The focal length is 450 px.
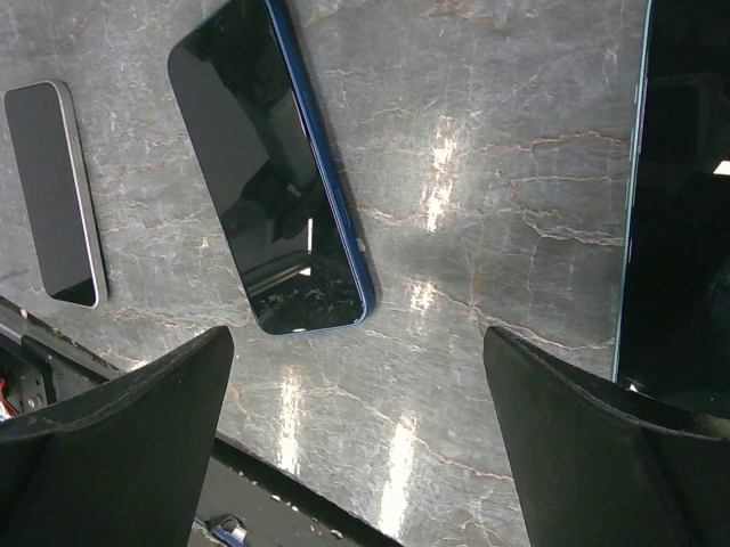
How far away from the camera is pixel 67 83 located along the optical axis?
0.890 feet

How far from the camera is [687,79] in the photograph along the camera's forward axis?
4.67 inches

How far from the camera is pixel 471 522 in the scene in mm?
203

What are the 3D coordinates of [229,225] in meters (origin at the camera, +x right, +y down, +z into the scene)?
(-0.065, -0.024, 0.219)

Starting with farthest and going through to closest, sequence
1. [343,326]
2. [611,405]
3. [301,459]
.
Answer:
1. [301,459]
2. [343,326]
3. [611,405]

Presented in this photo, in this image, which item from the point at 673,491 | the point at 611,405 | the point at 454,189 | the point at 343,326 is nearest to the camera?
the point at 673,491

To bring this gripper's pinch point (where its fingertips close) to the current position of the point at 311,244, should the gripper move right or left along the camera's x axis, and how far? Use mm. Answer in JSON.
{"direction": "left", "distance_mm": 20}

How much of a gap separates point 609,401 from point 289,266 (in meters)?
0.150

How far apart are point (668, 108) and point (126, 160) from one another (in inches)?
10.44

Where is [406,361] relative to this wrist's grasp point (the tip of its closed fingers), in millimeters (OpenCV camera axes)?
(21, 18, 49)

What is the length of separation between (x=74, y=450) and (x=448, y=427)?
15.7cm

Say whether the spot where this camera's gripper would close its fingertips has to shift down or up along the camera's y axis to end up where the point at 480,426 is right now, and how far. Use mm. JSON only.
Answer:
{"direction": "down", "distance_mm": 43}

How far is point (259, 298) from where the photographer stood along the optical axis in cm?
22.1

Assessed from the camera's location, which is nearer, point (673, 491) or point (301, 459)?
point (673, 491)

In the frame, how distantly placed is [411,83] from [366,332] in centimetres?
10.6

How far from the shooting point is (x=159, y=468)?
96mm

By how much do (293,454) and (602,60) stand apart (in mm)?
234

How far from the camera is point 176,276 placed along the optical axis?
26.6 cm

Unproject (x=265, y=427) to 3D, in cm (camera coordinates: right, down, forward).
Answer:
(-5.7, 9.0, 26.0)

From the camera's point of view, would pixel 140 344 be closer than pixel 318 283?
No

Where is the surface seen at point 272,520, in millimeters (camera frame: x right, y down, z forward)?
(-57, 155, 279)

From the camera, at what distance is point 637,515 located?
0.226 feet

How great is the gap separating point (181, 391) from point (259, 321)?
11.7cm

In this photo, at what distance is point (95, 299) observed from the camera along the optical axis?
0.302m

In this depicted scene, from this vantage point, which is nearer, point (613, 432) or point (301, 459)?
point (613, 432)

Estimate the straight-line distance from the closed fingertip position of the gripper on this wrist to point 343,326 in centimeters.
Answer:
5.1

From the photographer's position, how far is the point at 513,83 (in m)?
0.148
